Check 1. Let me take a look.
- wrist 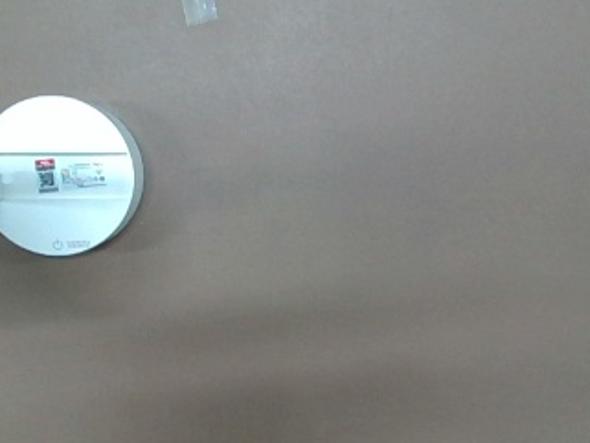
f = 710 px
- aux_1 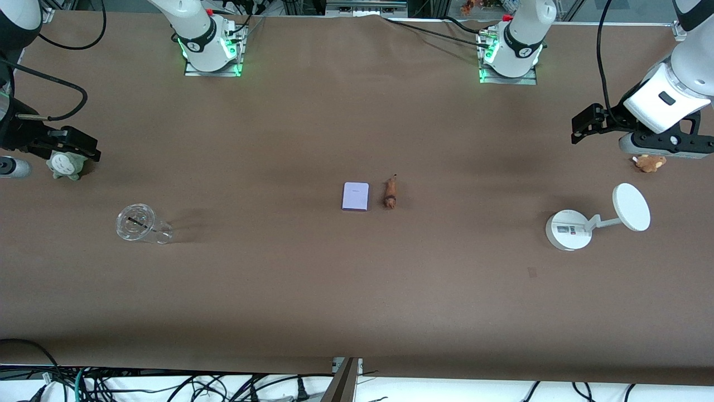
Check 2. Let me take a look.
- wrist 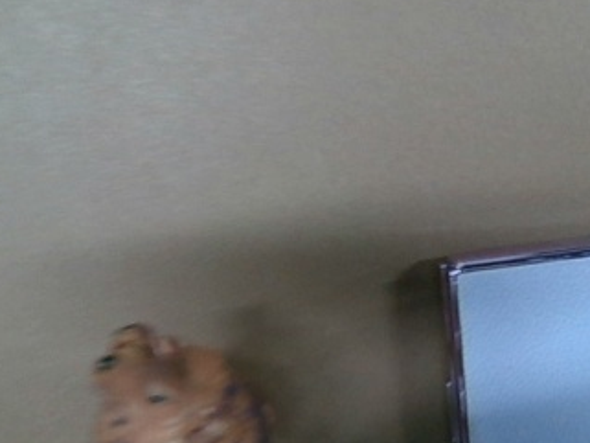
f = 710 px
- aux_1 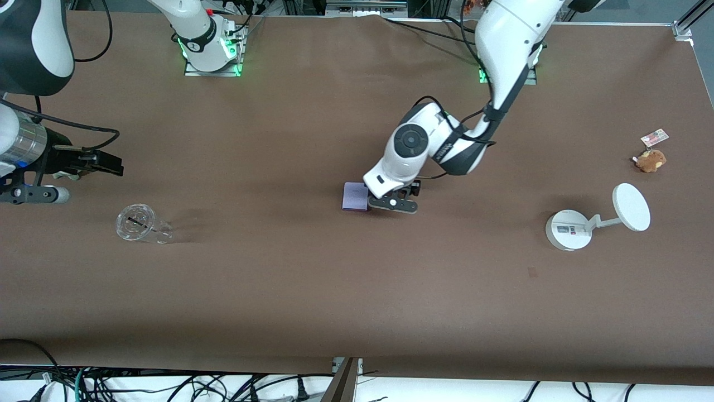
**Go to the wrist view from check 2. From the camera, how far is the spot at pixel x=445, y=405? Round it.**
Roughly 8 inches.

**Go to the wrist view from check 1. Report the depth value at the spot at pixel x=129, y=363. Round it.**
Roughly 23 inches.

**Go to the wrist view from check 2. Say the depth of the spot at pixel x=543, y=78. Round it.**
Roughly 7 inches.

